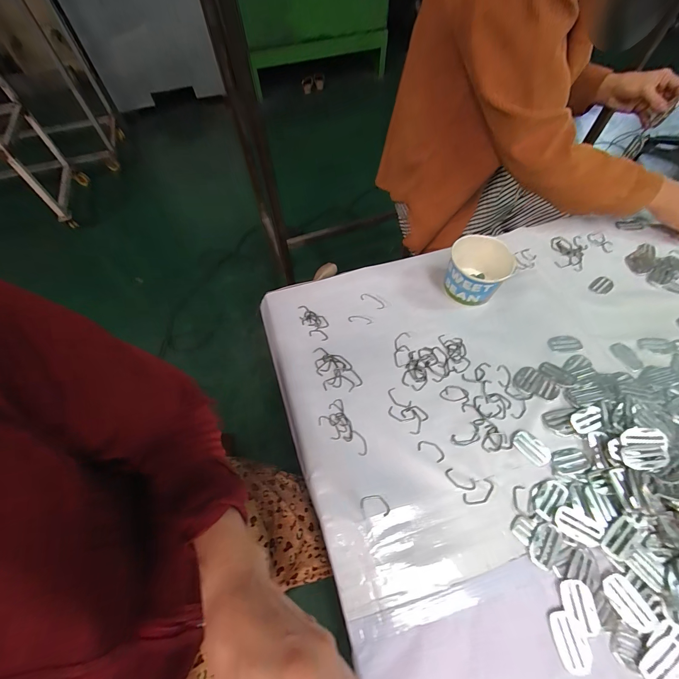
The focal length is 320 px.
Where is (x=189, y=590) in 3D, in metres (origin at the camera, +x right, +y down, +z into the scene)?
(-0.157, 0.262, 0.334)

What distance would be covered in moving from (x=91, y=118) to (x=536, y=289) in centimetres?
245.7

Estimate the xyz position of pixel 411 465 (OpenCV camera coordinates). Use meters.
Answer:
(0.090, 0.158, 0.399)

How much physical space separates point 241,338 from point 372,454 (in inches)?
40.78

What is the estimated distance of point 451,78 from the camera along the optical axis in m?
0.53

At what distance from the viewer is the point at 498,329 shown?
1.648 ft

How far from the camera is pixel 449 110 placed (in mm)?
570

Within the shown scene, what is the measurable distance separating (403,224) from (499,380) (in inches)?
18.47

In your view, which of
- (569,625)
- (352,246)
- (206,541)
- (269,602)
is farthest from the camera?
(352,246)

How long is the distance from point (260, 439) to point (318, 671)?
39.07 inches

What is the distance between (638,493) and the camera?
14.23 inches

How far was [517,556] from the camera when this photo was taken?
34.8cm

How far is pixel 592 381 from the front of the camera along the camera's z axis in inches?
17.62

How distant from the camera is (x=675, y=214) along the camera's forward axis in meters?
0.55

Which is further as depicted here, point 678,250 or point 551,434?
point 678,250

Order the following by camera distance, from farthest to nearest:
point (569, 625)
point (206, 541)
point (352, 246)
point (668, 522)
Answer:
point (352, 246), point (668, 522), point (569, 625), point (206, 541)

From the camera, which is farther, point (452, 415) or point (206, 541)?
point (452, 415)

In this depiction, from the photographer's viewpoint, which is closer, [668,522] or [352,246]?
[668,522]

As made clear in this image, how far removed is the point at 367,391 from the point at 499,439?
0.593ft

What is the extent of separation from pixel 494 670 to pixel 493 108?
0.72m

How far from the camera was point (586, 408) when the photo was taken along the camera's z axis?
42.6 centimetres

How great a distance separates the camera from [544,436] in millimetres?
415

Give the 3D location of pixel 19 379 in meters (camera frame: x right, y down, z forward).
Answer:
(-0.148, 0.018, 0.147)
